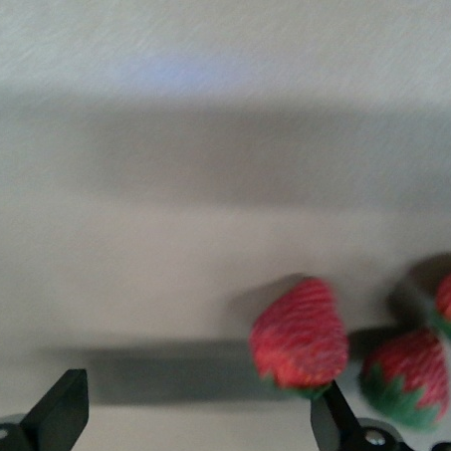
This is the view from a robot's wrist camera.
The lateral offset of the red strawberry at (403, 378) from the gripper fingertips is 73 mm right.
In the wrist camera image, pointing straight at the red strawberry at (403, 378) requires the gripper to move up.
